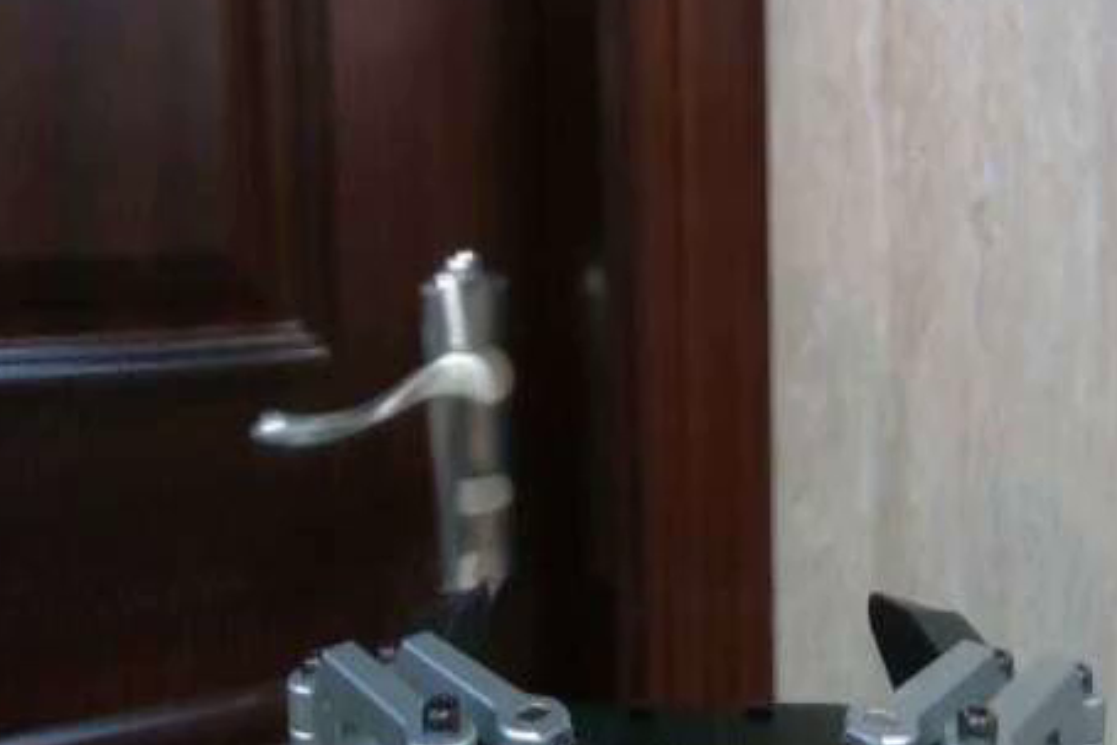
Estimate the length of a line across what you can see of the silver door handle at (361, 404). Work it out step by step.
Real size ≈ 13.8 cm
Opposite edges: (252, 431), (511, 369)
Size in the image = √((511 − 252)² + (431 − 369)²) = 266 px
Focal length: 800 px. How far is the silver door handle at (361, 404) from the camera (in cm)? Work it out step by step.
Distance from the camera = focal length × real size ÷ size in the image = 800 × 13.8 ÷ 266 = 41.5 cm
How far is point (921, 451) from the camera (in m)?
0.446
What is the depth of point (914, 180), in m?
0.438
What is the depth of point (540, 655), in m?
0.471
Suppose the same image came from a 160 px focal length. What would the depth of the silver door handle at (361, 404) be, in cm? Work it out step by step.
Distance from the camera = focal length × real size ÷ size in the image = 160 × 13.8 ÷ 266 = 8.3 cm
